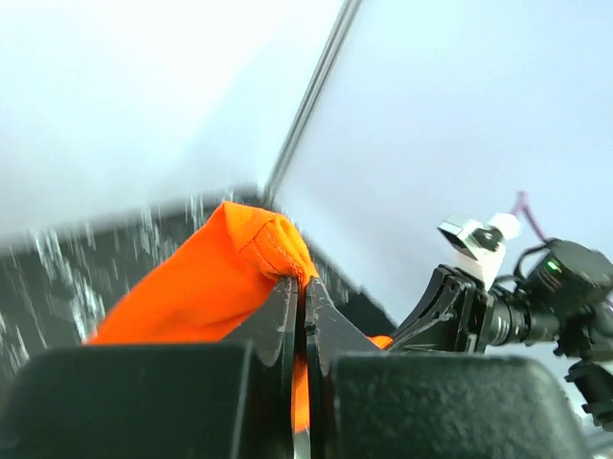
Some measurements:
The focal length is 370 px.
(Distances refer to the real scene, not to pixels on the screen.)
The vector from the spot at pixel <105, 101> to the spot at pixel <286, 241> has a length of 65 centimetres.
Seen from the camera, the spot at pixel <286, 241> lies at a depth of 14 centimetres.
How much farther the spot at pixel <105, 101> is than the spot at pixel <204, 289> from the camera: 49 centimetres.
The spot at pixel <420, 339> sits 37 centimetres from the camera.
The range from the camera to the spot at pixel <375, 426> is 3 centimetres.
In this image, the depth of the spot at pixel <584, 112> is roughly 65 centimetres.
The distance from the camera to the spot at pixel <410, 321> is 39 centimetres.
